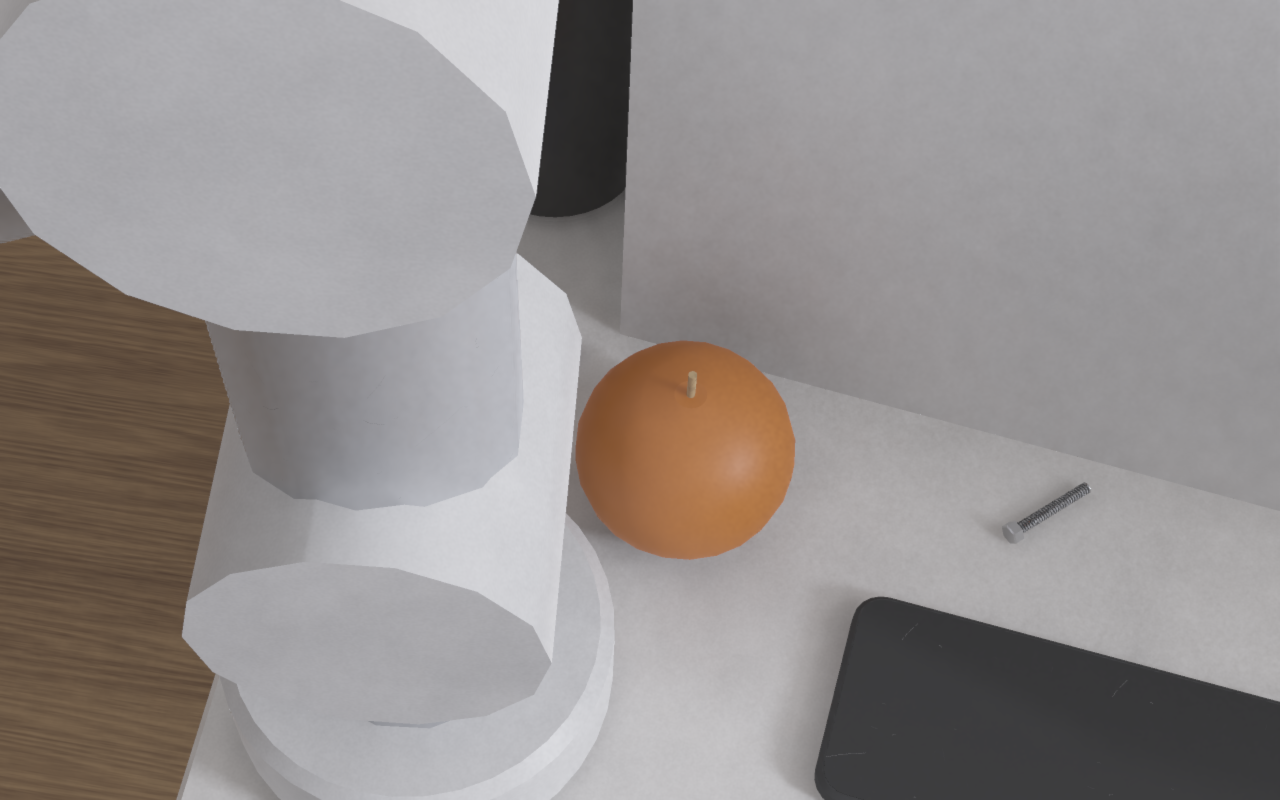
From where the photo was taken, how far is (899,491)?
1.892ft

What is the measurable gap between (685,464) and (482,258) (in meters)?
0.231

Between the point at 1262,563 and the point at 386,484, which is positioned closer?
the point at 386,484

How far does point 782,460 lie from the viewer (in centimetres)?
52.9

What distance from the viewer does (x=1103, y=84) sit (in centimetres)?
45.3

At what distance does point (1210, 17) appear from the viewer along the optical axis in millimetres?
427

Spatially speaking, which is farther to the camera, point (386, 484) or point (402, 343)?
point (386, 484)

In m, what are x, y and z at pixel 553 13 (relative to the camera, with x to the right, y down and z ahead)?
(-0.014, -0.063, 0.295)

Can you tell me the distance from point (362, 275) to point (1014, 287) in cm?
27.9

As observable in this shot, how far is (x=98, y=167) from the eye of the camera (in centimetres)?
27.6

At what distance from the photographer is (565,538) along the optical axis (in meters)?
0.523

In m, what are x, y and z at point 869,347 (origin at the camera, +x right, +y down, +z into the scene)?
(0.073, -0.017, 0.571)

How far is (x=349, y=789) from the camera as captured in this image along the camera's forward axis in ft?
1.574

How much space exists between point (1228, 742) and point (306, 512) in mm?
288

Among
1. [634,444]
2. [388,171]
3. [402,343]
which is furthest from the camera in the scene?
[634,444]

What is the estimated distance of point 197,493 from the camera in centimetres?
147.9

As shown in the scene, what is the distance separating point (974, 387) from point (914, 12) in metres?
0.156
